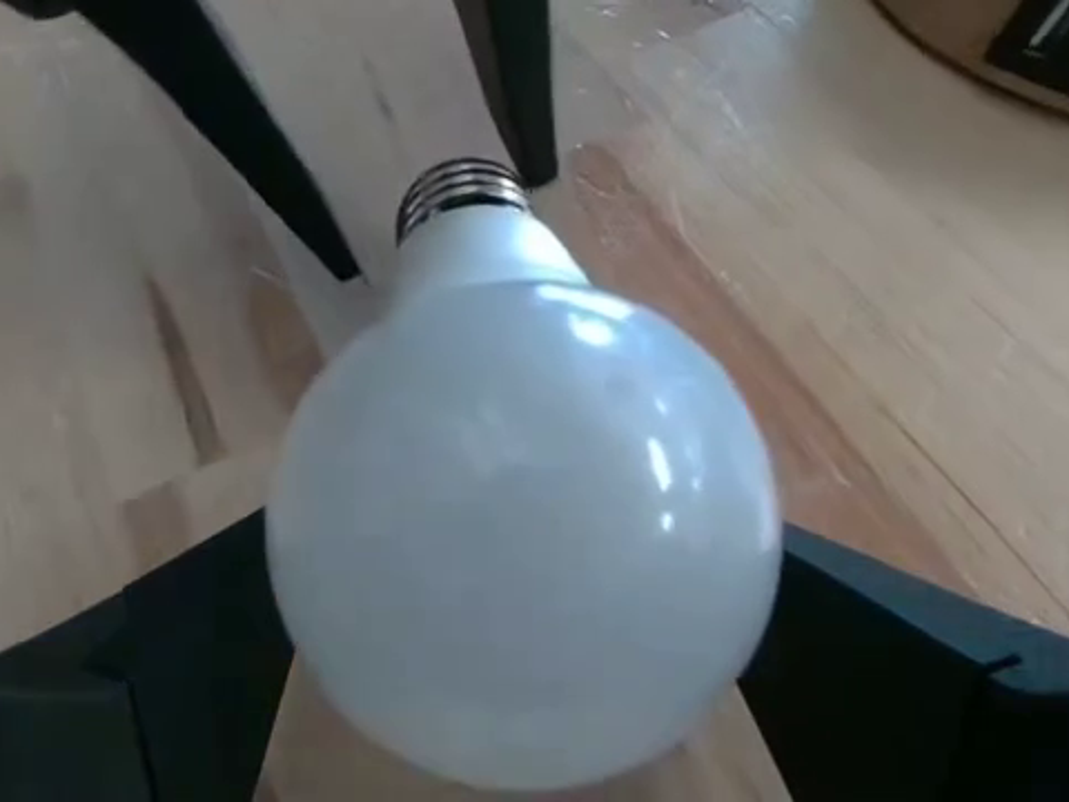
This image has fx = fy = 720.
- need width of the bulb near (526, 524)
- About 4.9cm, judging by the image.
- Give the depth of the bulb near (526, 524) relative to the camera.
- Its depth is about 6.3cm.
